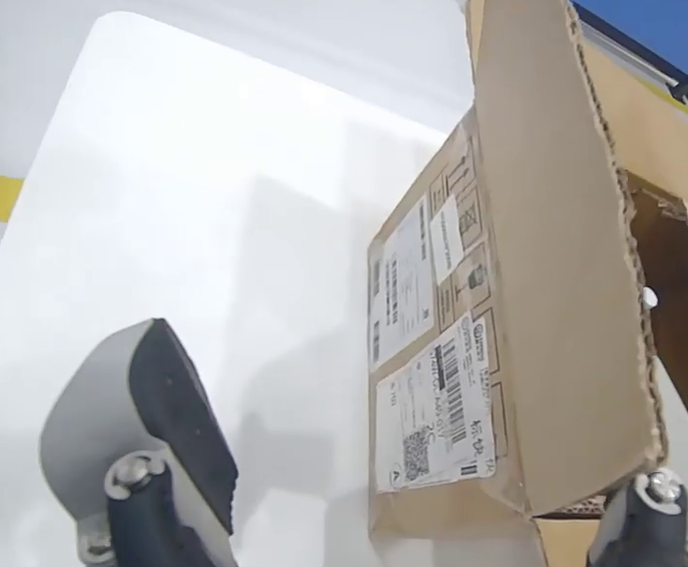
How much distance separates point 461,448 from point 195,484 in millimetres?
143

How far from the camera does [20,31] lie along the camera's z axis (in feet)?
3.676

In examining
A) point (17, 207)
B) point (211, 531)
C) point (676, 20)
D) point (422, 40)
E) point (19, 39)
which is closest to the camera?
point (211, 531)

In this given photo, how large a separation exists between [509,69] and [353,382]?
23.0 cm

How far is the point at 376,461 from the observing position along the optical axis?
0.293 metres

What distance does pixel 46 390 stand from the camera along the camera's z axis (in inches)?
10.58

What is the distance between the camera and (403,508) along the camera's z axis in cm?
24.8

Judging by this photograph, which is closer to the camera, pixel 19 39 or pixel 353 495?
pixel 353 495

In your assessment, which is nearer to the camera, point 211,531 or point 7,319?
point 211,531

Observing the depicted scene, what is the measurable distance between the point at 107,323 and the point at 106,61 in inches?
8.83

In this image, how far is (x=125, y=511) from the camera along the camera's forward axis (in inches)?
3.12

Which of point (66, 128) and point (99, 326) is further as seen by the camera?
point (66, 128)

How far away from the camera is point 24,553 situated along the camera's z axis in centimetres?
22.7

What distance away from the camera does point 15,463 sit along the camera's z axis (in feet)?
0.805

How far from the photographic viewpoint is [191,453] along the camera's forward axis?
100 millimetres

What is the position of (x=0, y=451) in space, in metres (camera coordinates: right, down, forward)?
(-0.178, 0.086, 0.246)

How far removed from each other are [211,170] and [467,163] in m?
0.217

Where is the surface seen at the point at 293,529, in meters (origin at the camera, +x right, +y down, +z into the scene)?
(-0.032, 0.151, 0.275)

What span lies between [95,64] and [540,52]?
36.3 centimetres

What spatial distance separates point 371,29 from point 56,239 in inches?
63.76

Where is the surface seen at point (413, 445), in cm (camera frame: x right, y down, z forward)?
(3.8, 9.0, 24.7)

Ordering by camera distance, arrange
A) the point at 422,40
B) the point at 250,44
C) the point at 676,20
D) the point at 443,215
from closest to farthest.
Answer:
1. the point at 443,215
2. the point at 250,44
3. the point at 422,40
4. the point at 676,20

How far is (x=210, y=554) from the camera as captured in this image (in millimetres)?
81
